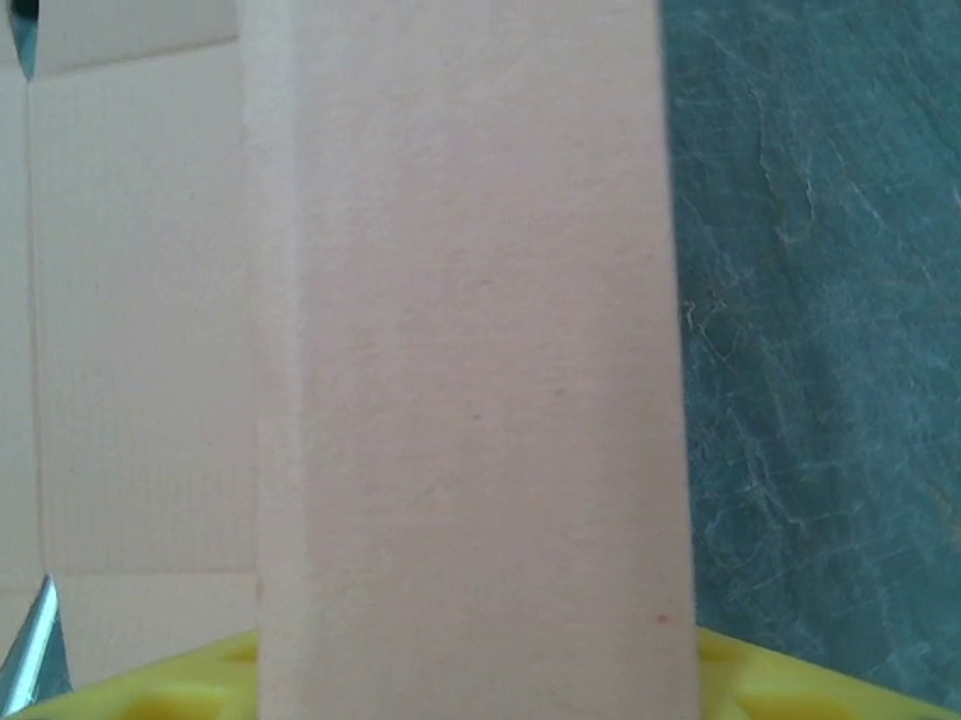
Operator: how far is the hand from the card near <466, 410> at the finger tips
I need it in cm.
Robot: 4.7 centimeters
